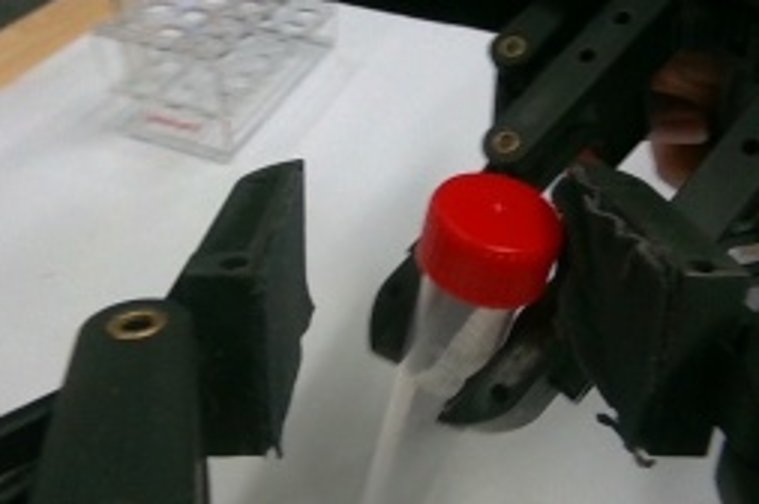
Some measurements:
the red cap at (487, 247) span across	1.9 centimetres.
